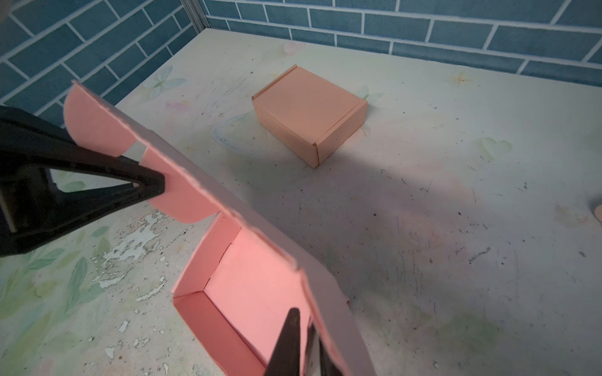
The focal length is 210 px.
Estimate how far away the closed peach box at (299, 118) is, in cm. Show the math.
True span ~ 11.5 cm
Edges: (281, 141), (331, 83)
Span in pixels = sqrt((331 - 281)**2 + (141 - 83)**2) = 77 px
Depth = focal length * true span / span in pixels = 210 * 11.5 / 77 = 31.4 cm
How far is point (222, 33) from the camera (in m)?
0.572
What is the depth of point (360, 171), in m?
0.300
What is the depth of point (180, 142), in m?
0.392
